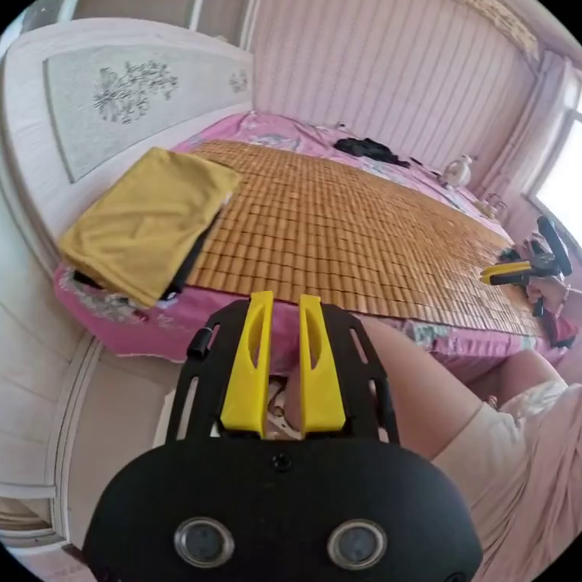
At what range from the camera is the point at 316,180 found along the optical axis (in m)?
0.780

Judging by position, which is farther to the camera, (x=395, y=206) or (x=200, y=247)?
(x=395, y=206)

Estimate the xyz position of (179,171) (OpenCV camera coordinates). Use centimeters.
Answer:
(-29.1, -31.4, 46.8)

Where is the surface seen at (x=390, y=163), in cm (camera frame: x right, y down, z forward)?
(71.1, -90.4, 127.8)

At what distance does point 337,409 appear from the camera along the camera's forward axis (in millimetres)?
64

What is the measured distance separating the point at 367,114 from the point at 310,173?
1546 mm

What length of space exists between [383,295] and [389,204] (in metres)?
0.521

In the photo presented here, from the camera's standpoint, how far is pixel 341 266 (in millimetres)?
499

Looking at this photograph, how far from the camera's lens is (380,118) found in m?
1.563

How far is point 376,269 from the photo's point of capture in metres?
0.521

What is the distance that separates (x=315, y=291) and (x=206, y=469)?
396mm

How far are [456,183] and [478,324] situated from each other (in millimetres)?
1384

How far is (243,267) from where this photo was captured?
44.9 centimetres

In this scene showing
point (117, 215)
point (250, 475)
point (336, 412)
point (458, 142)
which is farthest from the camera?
point (458, 142)

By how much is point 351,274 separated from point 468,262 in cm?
61.6

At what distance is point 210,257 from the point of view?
45.1cm

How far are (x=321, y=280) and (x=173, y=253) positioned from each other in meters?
0.315

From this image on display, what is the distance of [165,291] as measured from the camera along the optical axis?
1.299 ft

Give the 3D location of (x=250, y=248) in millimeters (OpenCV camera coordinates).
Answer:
(-94, -98, 486)

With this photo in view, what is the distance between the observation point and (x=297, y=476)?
0.137 feet

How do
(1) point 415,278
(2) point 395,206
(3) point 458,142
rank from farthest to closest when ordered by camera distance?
1. (3) point 458,142
2. (2) point 395,206
3. (1) point 415,278

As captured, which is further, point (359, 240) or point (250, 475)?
point (359, 240)

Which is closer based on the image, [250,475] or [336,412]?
[250,475]
